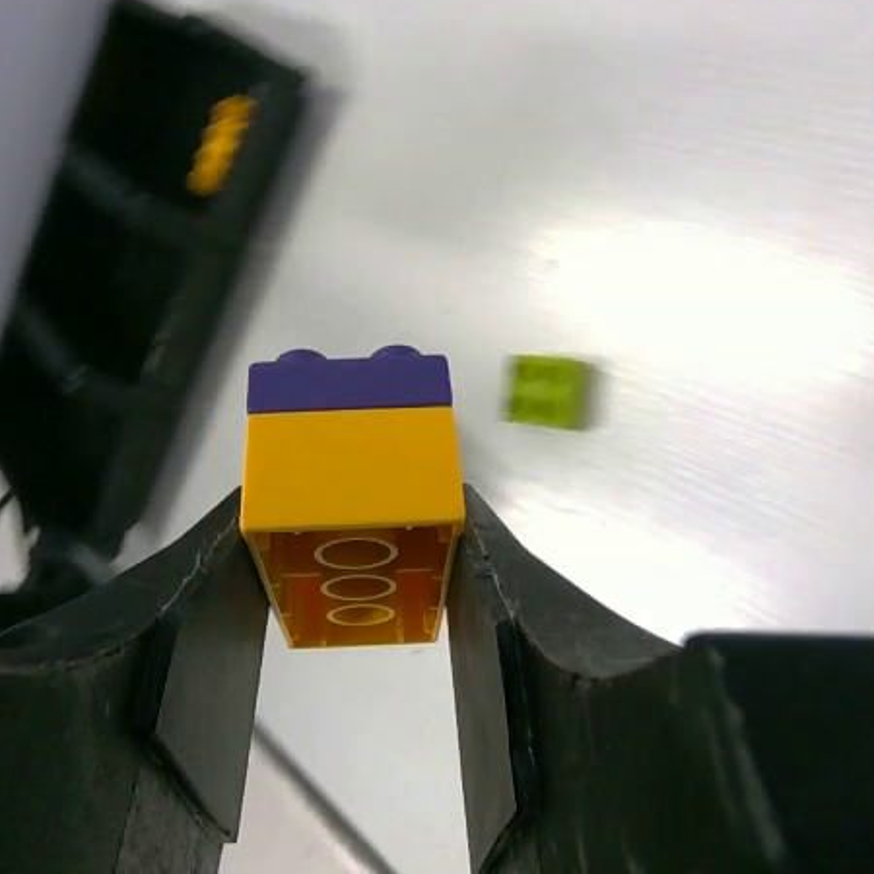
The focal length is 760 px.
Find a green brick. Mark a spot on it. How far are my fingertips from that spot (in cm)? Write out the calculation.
Where the fingertips would meet: at (360, 498), depth ≈ 14.9 cm
Green brick: at (548, 387), depth ≈ 34.2 cm
Forward = object depth - fingertip depth = 34.2 - 14.9 = 19.3 cm
Right of the fingertips ≈ 7.7 cm
Down from the fingertips ≈ -2.6 cm
Straight-line distance = √(forward² + right² + down²) = √(19.3² + 7.7² + (-2.6)²) = 20.9 cm
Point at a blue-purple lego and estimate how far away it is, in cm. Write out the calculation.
Pixel: (397, 377)
Edge pixels: (250, 382), (448, 375)
Size in the image = √((448 - 250)² + (382 - 375)²) = 198 px
Real size ≈ 3.1 cm
Depth = focal length × real size / size in the image = 760 × 3.1 / 198 = 11.9 cm
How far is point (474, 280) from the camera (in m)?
0.396
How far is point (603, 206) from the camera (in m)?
0.351
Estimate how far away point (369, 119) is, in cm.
45.7
